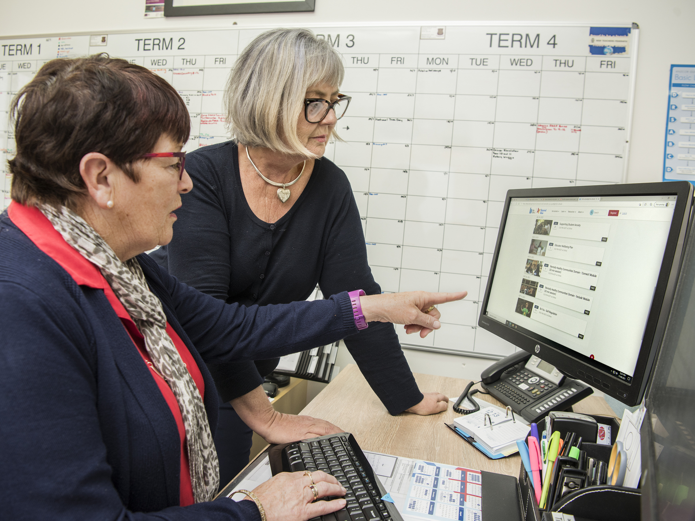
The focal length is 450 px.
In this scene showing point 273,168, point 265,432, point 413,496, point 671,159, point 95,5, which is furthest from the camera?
point 95,5

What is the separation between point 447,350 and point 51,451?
5.49ft

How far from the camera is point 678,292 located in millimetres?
597

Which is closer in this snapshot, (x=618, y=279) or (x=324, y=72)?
(x=618, y=279)

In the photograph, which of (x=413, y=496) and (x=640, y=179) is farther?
(x=640, y=179)

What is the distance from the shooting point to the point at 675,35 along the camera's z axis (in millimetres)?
1710

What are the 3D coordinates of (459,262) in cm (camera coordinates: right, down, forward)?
(47, 1, 190)

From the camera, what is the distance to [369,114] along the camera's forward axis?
6.38 feet

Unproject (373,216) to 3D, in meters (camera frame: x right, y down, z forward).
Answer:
(0.11, -0.19, 1.96)

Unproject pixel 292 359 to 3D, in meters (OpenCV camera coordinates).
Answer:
(-0.23, 0.41, 1.86)

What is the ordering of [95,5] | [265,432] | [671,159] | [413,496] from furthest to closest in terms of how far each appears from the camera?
[95,5] > [671,159] > [265,432] > [413,496]

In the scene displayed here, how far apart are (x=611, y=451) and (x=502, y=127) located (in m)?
1.42

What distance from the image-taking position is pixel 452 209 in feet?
6.21

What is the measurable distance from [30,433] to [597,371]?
87cm

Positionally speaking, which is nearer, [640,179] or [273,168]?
[273,168]

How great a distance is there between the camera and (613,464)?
668 mm

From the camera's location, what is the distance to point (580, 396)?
1.03 m

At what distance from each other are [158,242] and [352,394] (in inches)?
28.4

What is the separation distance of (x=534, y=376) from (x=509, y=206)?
1.46 feet

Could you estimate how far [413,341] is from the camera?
1968mm

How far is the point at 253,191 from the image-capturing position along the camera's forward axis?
1110mm

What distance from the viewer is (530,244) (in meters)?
1.10

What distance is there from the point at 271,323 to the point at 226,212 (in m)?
0.31
